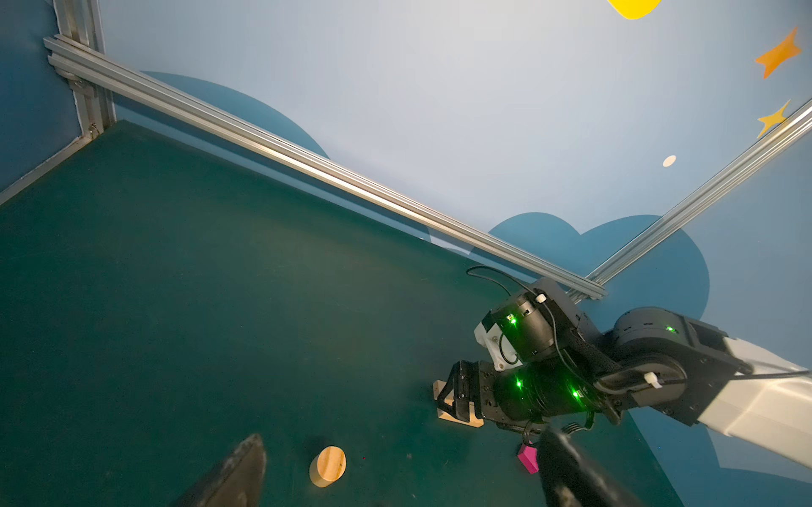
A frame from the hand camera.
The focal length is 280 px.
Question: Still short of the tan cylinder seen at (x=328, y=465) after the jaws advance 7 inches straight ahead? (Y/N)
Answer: N.

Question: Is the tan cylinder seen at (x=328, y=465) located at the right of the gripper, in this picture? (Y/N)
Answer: N.

